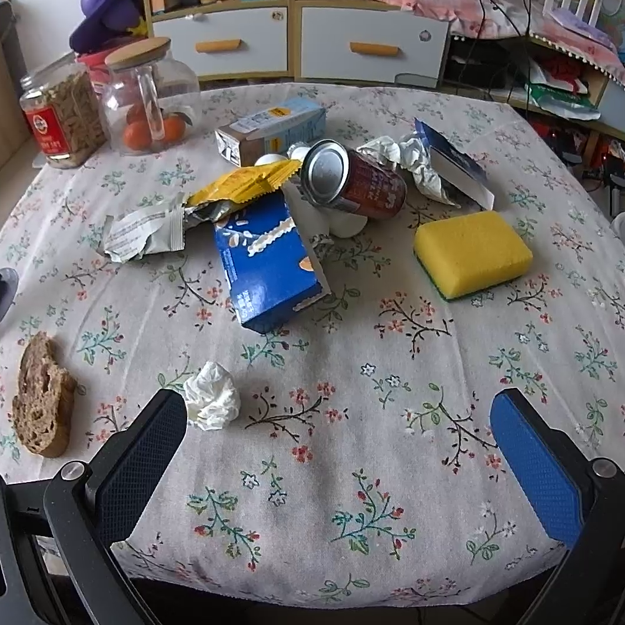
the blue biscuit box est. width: 45 mm.
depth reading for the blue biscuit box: 179 mm.
